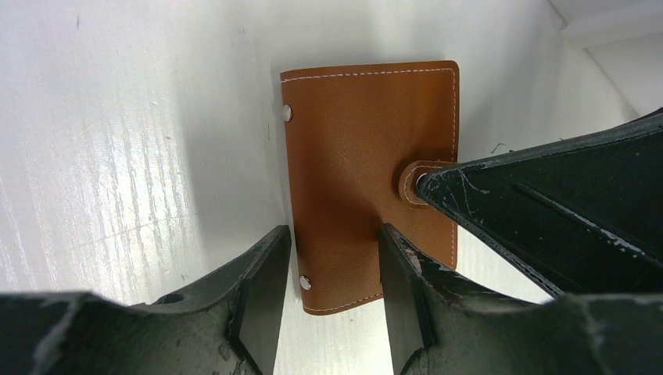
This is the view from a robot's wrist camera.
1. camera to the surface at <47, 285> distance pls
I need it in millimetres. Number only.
125
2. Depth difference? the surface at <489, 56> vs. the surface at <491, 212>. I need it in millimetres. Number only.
47
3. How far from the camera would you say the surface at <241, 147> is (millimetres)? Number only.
139
